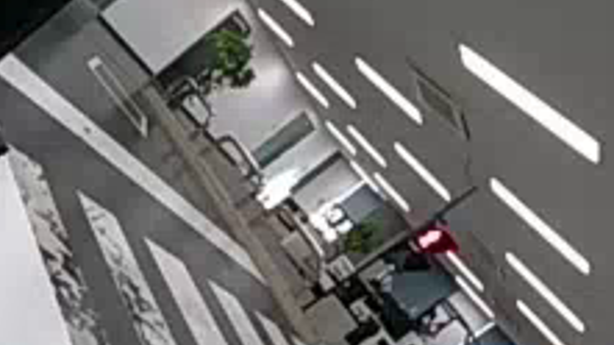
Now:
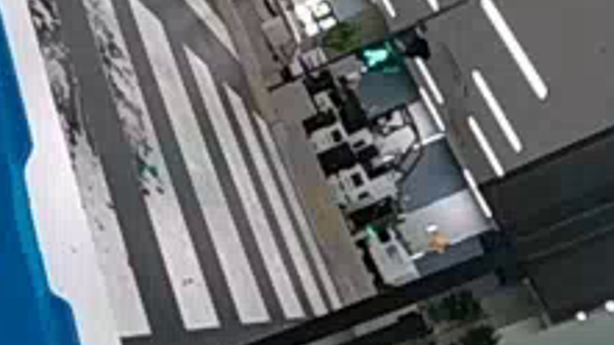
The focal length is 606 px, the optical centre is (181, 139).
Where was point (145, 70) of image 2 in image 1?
[176, 318]
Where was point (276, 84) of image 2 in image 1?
[309, 302]
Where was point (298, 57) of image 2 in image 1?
[325, 269]
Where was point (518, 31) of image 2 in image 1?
[537, 210]
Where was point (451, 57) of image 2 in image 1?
[479, 243]
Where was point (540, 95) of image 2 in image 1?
[584, 271]
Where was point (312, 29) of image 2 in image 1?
[331, 235]
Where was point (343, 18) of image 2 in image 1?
[358, 219]
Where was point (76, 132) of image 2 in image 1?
out of view
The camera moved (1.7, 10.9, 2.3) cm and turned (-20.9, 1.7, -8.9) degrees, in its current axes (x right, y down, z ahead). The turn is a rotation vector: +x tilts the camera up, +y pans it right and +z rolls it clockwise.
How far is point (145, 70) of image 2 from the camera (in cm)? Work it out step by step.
Match in image 1: (176, 318)
Lens distortion: small
Without the rotation = (176, 318) rotated by (20.9, -1.7, 8.9) degrees = (149, 89)
Disparity in y = 89 − 70 = 19 px
Pixels from centre = 89 − 139 = -50 px
Depth = (focal length × move down − pixels from centre × move ahead) / disparity = (606 × 10.9 − (-50) × 2.3) / 19 = (6605.4 − (-115)) / 19 = 6720.4 / 19 = 353.7 cm
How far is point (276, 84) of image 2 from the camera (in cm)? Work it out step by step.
Match in image 1: (309, 302)
Lens distortion: small
Without the rotation = (309, 302) rotated by (20.9, -1.7, 8.9) degrees = (277, 93)
Disparity in y = 93 − 84 = 9 px, too small to triangulate
Depth by eye ≈ 723.6 cm
